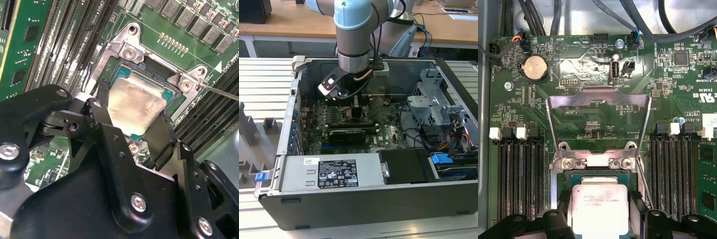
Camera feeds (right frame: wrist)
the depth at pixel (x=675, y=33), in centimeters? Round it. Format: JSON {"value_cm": 16}
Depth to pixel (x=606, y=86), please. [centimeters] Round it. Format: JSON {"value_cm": 16}
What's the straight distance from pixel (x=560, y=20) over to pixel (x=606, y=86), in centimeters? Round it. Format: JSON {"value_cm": 8}
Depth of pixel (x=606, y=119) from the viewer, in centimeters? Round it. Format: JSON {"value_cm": 16}
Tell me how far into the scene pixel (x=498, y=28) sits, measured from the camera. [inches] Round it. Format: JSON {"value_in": 7}
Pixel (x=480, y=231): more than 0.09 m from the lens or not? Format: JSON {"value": true}
